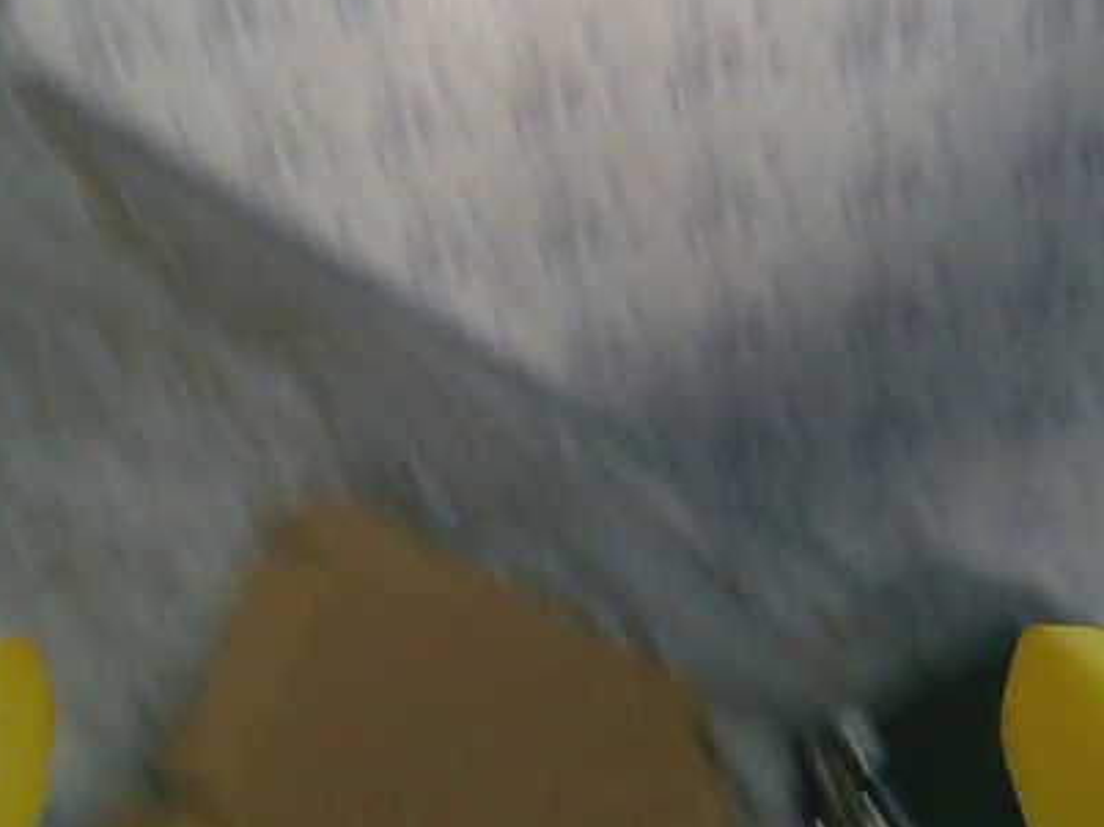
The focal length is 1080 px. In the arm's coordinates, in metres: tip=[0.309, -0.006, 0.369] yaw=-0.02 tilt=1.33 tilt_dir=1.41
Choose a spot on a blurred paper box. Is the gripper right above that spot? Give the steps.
Blurred paper box: pixel (443, 729)
Going straight down, the gripper lands: below the image
Offset right in the image ≈ 0.160 m
Offset up in the image ≈ 0.182 m
Image right, in the arm's axes = (cos(yaw), sin(yaw)) = (cos(-0.02), sin(-0.02)) = (1.000, -0.020)
Image up, in the arm's axes = (-sin(yaw), cos(yaw)) = (0.020, 1.000)
Move = offset right × image right + offset up × image up = 0.160 × (1.000, -0.020) + 0.182 × (0.020, 1.000) = (0.164, 0.179) m
Goal = tip + move = (0.309, -0.006) + (0.164, 0.179) = (0.473, 0.173) m
Distance to move = √(0.164² + 0.179²) = 0.243 m
Lined up (within 0.02 m)? 0.243 ≥ 0.02, so no
